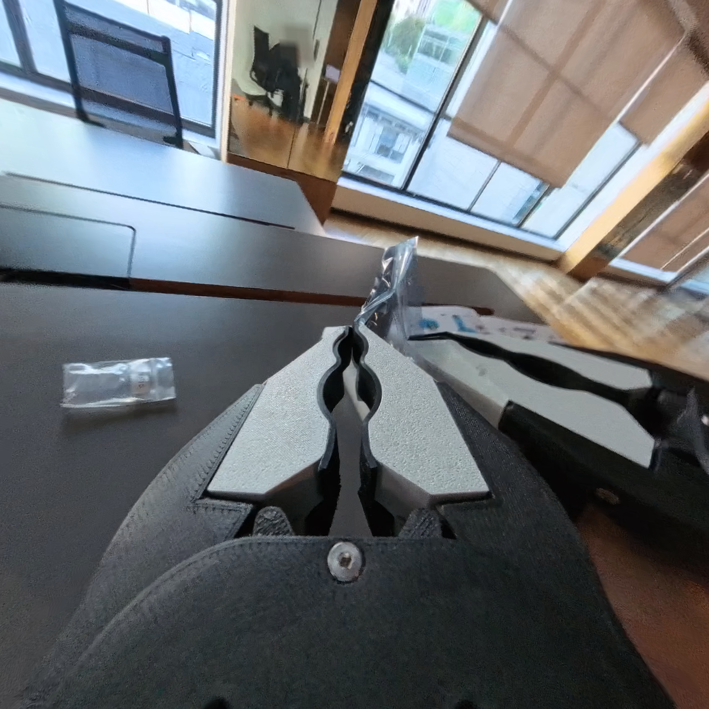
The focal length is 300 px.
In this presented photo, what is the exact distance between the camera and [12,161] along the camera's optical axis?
37.25 inches

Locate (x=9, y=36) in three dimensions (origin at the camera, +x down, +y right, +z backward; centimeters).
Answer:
(-209.3, -226.8, -195.5)

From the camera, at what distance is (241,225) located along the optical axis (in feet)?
1.388

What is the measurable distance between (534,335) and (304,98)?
258.2cm

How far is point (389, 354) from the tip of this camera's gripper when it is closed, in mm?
47

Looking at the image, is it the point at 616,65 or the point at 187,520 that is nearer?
the point at 187,520

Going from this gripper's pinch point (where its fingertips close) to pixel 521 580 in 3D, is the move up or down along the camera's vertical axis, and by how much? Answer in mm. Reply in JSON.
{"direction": "down", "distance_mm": 51}

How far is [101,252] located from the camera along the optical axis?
294mm

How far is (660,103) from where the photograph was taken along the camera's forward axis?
3.828 meters

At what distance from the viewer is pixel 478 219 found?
4.444m

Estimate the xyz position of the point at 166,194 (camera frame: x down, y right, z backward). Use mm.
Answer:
(-617, -725, -1149)

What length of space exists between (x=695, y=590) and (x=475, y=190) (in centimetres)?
492.0

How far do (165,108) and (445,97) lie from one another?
110.26 inches

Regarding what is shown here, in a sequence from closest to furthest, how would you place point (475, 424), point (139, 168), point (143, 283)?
point (475, 424)
point (143, 283)
point (139, 168)

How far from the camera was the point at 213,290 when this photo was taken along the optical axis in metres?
0.325

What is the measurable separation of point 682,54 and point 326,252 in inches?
230.13

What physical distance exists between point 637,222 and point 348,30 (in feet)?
18.188

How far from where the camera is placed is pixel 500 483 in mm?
66

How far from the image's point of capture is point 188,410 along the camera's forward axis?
8.74 inches

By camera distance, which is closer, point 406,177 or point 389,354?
point 389,354

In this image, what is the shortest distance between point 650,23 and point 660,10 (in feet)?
0.331

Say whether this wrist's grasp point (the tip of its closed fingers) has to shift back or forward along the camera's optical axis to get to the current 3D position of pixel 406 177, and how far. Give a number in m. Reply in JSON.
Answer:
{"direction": "forward", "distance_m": 3.474}

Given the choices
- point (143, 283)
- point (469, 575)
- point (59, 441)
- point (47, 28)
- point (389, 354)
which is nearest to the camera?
point (469, 575)

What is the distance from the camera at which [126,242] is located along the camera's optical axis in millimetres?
317

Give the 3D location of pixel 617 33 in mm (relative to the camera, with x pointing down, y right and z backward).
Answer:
(-3242, 2656, -3007)

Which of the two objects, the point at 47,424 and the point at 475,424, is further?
the point at 47,424

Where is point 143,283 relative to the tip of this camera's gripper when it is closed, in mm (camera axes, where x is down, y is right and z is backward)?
(-56, -208, -142)
